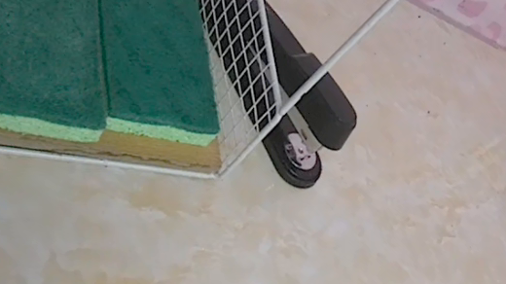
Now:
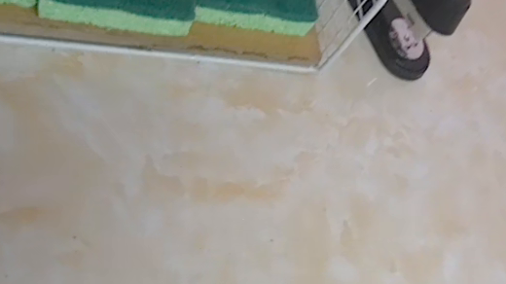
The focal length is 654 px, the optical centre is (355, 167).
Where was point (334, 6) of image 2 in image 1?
[235, 120]
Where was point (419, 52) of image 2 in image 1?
[312, 163]
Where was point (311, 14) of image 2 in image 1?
[214, 126]
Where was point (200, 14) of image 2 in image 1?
[111, 123]
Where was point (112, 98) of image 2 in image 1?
[21, 197]
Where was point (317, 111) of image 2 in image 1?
[215, 214]
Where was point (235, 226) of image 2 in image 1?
out of view
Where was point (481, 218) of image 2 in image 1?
out of view
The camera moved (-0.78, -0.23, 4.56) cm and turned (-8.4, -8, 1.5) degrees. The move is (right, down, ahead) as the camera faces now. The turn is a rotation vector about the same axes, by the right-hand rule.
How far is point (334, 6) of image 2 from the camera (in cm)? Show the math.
Match in image 1: (235, 120)
Lens distortion: small, but non-square pixels can throw off triangulation
Depth ≈ 42.2 cm
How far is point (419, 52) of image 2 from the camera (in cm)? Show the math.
Match in image 1: (312, 163)
Lens distortion: small, but non-square pixels can throw off triangulation
Depth ≈ 43.4 cm
